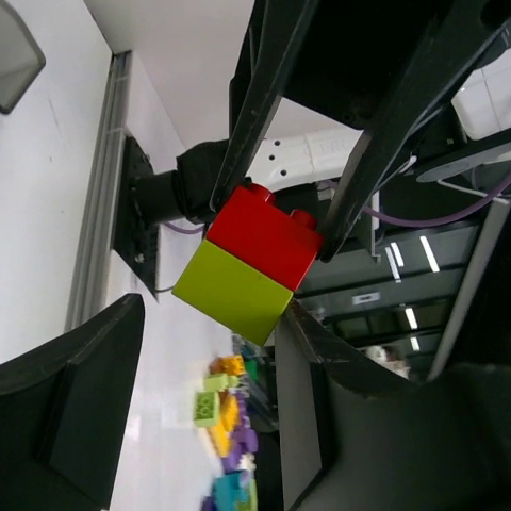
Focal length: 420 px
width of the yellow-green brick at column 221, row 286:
1.9 cm
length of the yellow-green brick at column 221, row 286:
3.1 cm
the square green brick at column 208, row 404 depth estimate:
62.1 cm
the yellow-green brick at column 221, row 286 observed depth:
12.5 cm
